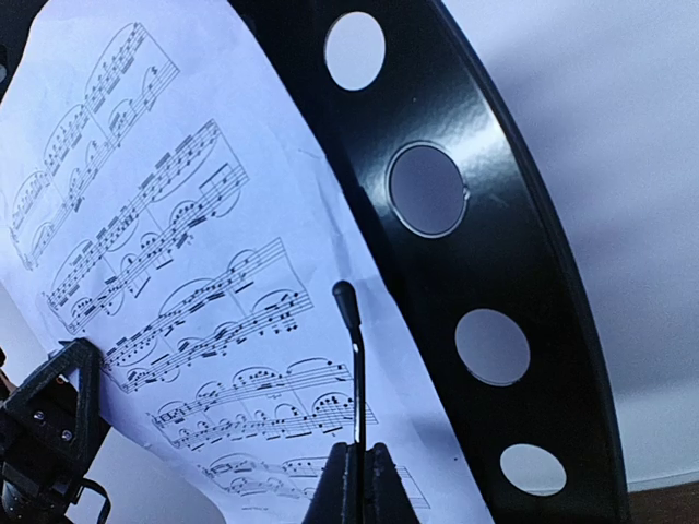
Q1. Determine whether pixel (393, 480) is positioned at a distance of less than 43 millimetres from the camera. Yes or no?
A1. No

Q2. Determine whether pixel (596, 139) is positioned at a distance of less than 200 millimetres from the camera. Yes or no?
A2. No

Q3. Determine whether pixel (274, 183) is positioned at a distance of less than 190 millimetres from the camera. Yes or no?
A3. Yes

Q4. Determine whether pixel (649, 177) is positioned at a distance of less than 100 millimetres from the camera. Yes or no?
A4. No

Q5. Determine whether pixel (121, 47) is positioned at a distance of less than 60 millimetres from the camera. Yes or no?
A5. No

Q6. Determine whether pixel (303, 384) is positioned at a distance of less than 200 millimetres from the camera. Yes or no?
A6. Yes

